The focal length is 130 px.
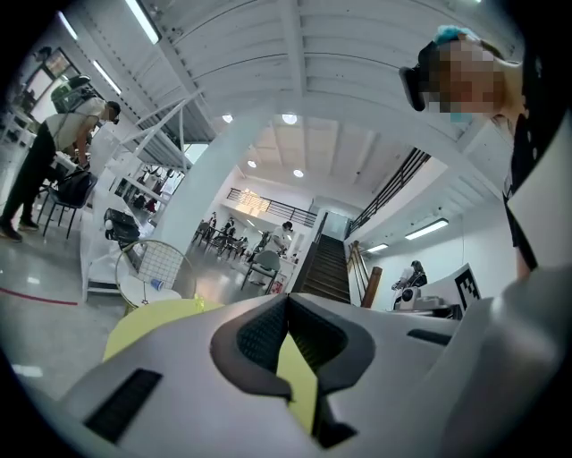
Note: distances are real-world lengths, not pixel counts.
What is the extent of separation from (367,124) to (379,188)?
624.9 cm

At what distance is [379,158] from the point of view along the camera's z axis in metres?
4.607

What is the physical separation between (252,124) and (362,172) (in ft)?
20.785

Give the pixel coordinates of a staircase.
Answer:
(326, 269)

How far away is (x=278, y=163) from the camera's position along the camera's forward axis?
7.716 meters

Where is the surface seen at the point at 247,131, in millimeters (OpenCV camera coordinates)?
(-386, -984, 1152)

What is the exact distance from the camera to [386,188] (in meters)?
3.271

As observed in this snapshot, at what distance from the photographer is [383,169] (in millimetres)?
4945

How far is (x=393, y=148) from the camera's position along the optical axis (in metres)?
3.866

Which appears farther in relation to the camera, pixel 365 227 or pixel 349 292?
pixel 365 227

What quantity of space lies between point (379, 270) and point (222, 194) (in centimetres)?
744.7

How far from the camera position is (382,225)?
285.1 cm

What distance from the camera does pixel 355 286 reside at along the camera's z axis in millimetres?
3099

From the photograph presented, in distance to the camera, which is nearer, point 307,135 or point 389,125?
point 389,125

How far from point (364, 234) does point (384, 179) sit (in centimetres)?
383.5

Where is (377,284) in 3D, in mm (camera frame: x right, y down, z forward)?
(1712, 1037, 2142)

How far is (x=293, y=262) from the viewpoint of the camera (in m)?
2.808
